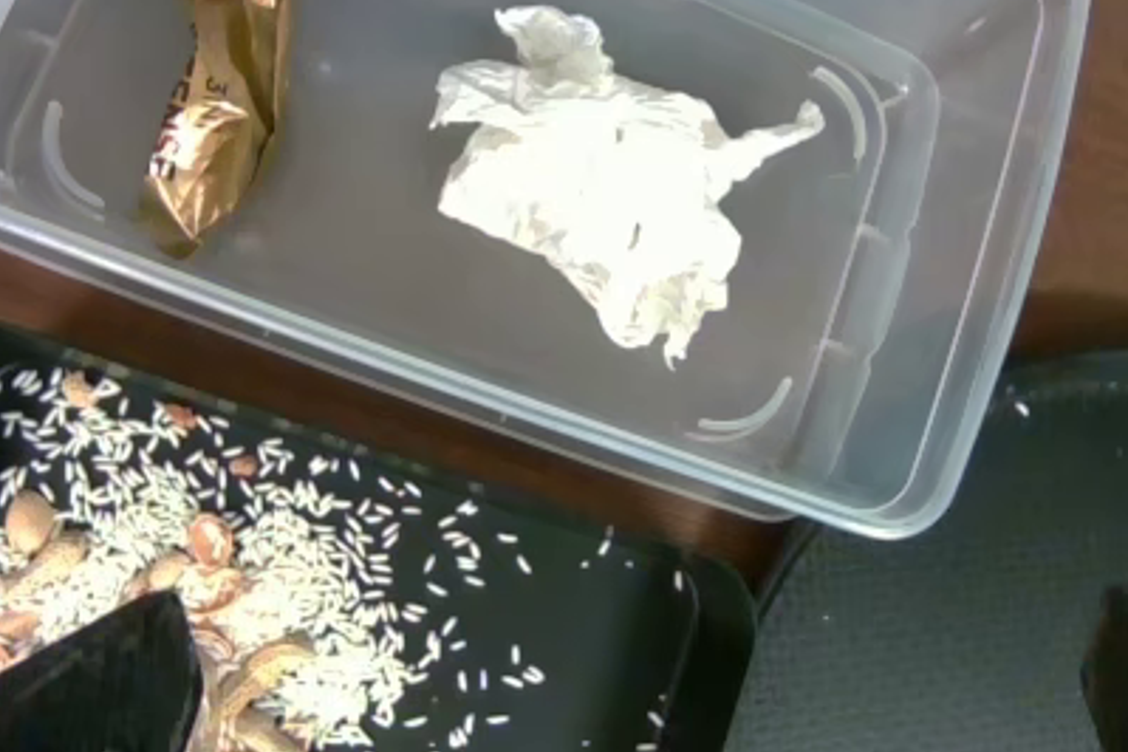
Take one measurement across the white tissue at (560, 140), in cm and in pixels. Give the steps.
Physical size: about 11.2 cm
Opposite edges: (441, 76), (740, 237)
Size in the image = sqrt((740 - 441)^2 + (237 - 76)^2) = 340 px
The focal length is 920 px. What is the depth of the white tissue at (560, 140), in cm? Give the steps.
Distance = focal length * physical size / size in the image = 920 * 11.2 / 340 = 30.3 cm
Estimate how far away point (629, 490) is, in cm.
33.5
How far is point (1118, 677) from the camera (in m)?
0.090
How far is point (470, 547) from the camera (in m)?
0.320
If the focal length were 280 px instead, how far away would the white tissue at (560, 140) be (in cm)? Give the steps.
Distance = focal length * physical size / size in the image = 280 * 11.2 / 340 = 9.2 cm
